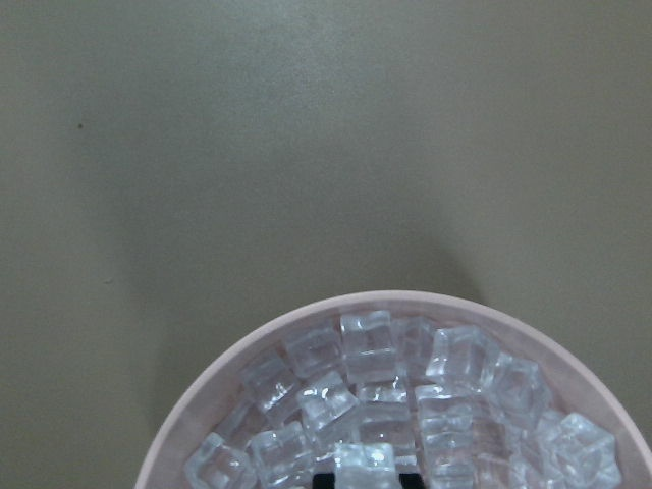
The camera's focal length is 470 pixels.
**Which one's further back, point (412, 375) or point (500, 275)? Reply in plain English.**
It would be point (500, 275).

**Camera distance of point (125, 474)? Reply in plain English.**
Maybe 11 in.

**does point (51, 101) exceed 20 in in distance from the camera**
No.

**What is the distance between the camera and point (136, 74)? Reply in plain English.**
Point (136, 74) sits about 11 in away.

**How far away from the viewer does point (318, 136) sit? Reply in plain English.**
About 11 in.

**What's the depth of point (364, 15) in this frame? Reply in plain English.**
Depth: 11 in.

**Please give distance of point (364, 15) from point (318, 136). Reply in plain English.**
About 3 in.

